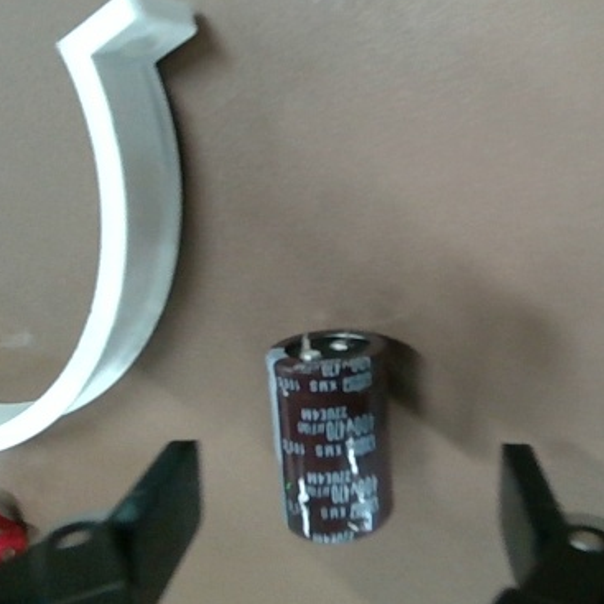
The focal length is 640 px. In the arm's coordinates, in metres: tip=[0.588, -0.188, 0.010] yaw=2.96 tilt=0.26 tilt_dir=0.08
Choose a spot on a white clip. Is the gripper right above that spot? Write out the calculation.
White clip: at (106, 274)
Where the gripper would land: (348, 488)
Offset right in the image ~ -0.061 m
Offset up in the image ~ 0.056 m
Image right, in the arm's axes = (cos(yaw), sin(yaw)) = (cos(2.96), sin(2.96)) = (-0.984, 0.181)
Image up, in the arm's axes = (-sin(yaw), cos(yaw)) = (-0.181, -0.984)
Move = offset right * image right + offset up * image up = -0.061 * (-0.984, 0.181) + 0.056 * (-0.181, -0.984) = (0.050, -0.066) m
Goal = tip + move = (0.588, -0.188) + (0.050, -0.066) = (0.638, -0.254) m
Distance to move = sqrt(0.050**2 + (-0.066)**2) = 0.083 m
Lined up (within 0.02 m)? 0.083 >= 0.02, so no
